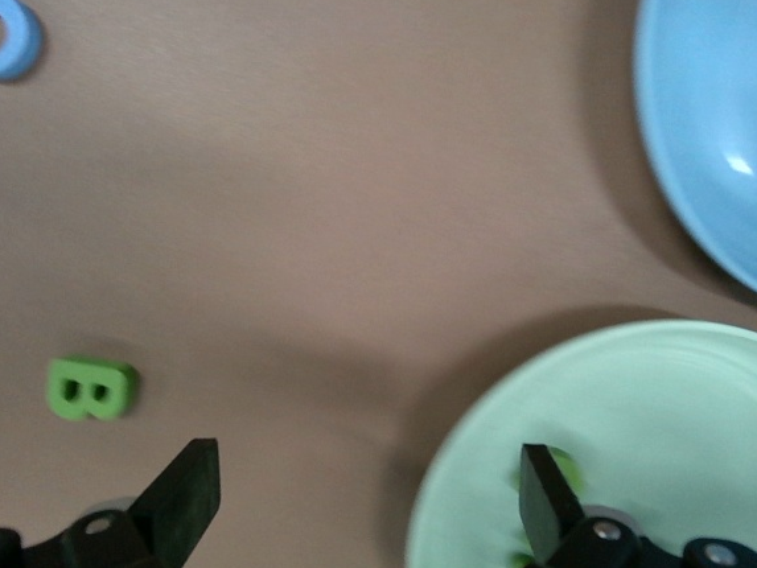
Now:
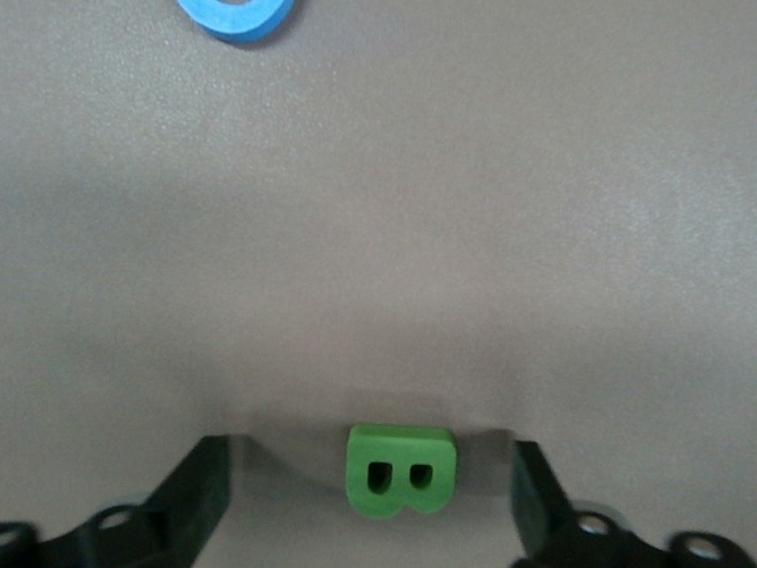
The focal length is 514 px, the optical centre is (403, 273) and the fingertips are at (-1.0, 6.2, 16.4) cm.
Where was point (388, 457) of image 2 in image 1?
[77, 377]
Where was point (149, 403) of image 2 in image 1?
out of view
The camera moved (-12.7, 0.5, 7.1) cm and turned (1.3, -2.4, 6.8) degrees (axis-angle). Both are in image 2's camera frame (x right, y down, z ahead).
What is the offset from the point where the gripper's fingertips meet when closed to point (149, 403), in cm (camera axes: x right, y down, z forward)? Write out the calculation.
In image 1: out of view, so can't triangulate
Depth ≈ 14.7 cm
Right of the camera = (x - centre x) × depth / focal length = (149 - 403) × 14.7 / 514 = -7.3 cm
Down from the camera = (y - centre y) × depth / focal length = (403 - 273) × 14.7 / 514 = 3.7 cm
From the fingertips = (right, down, depth) - fingertips = (-7.3, 3.7, 14.7) - (-1.0, 6.2, 16.4) = (-6.3, -2.5, -1.7) cm
If I closed now, would that point be between the fingertips? no
